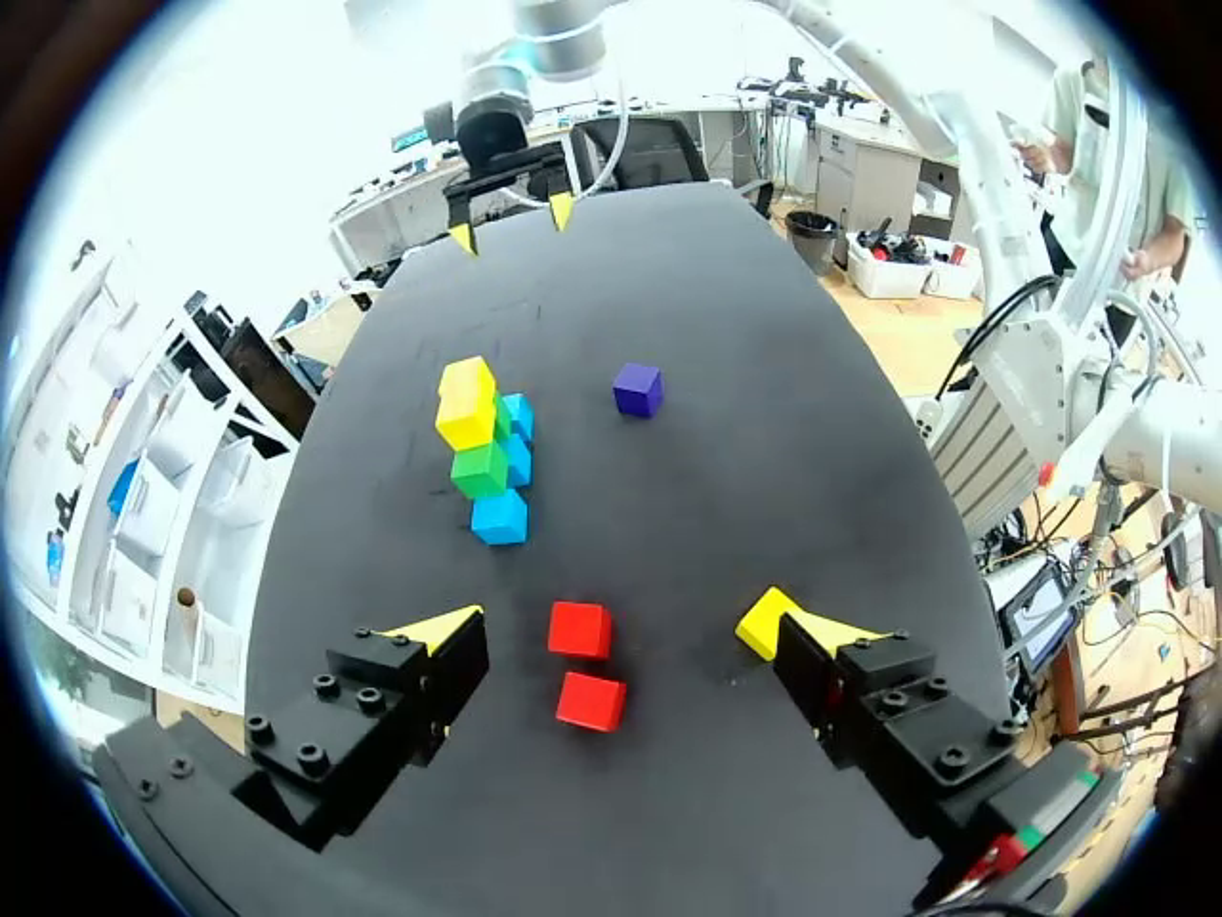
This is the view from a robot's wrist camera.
hey, quick one: if someone slid the purple cube at (x=638, y=383) over to the red cube at (x=592, y=702), would it be getting closer to the camera or farther from it?
Closer.

The purple cube at (x=638, y=383) is the goal: which vertical direction on screen gets the red cube at (x=592, y=702) there?
Up.

Is the purple cube at (x=638, y=383) more than 1 inch wide? Reply YES or NO.
YES.

Is the red cube at (x=592, y=702) located up or down from the blue cube at (x=499, y=516), as seen in the picture?
Down.

Considering only the image's vertical axis, to reach the red cube at (x=592, y=702), which way does the green cube at (x=482, y=469) need to move?
Down.

